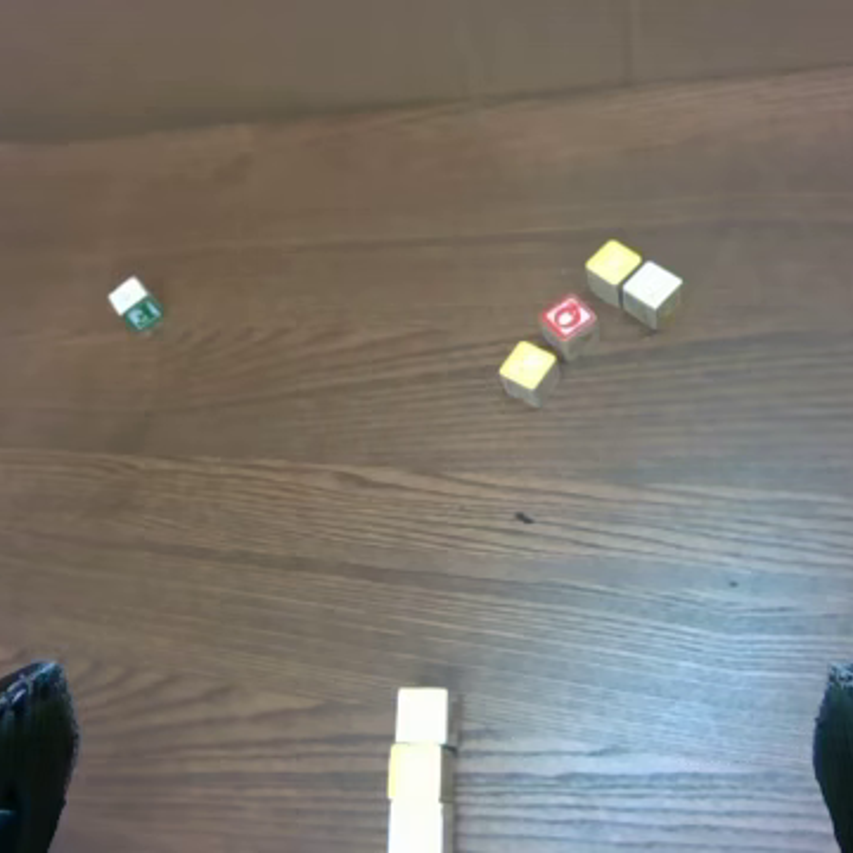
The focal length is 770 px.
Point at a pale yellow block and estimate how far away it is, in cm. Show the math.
Pixel: (418, 759)
Edges: (389, 773), (451, 773)
Size in pixels = 451 - 389 = 62 px
True size ≈ 3.5 cm
Depth = focal length × true size / size in pixels = 770 × 3.5 / 62 = 43.5 cm
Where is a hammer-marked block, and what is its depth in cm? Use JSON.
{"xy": [614, 261], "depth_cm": 55.0}
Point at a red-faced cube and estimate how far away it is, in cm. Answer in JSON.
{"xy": [572, 328], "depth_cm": 53.6}
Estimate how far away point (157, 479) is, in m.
0.61
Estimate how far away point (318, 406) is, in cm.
60.1
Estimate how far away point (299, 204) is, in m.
0.71
